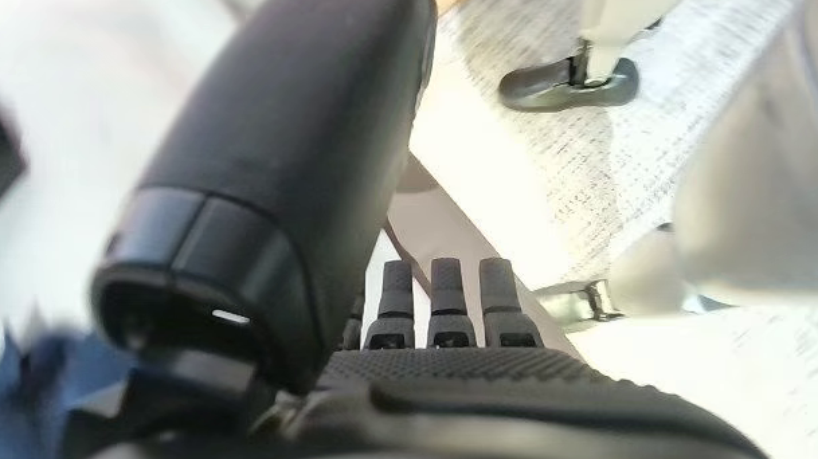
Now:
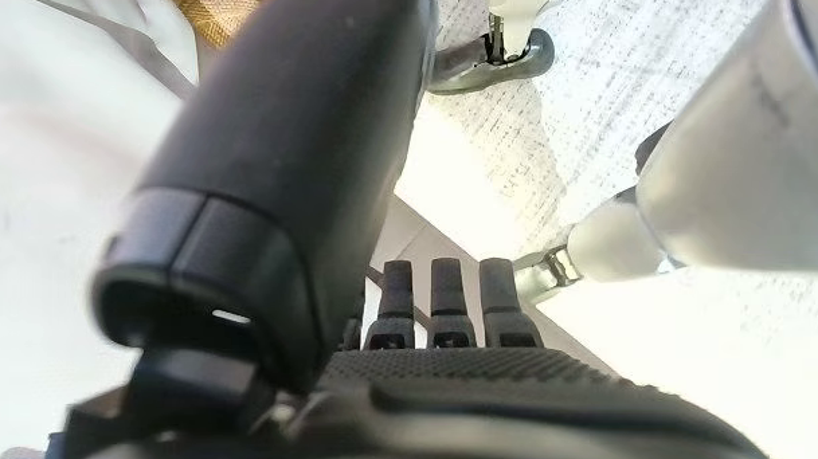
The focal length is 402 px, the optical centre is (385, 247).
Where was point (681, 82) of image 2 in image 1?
hidden
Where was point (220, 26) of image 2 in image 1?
hidden
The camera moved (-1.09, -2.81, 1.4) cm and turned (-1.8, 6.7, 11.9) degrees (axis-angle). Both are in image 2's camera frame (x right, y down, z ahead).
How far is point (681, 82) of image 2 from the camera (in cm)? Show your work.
Match in image 1: hidden, so can't triangulate
Depth ≈ 60.0 cm
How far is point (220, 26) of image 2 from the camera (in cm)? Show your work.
Match in image 1: hidden, so can't triangulate
Depth ≈ 70.0 cm
